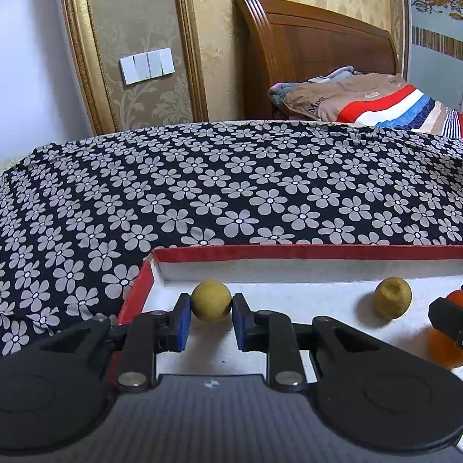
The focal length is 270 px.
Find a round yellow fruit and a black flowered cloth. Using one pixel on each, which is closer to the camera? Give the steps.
Round yellow fruit: pixel (210, 298), depth ≈ 14.5 cm
Black flowered cloth: pixel (49, 253), depth ≈ 25.2 cm
Compare the depths: 14.5 < 25.2
Closer to the camera: round yellow fruit
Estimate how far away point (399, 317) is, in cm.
15.4
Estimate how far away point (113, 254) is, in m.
0.236
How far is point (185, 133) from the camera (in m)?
0.435
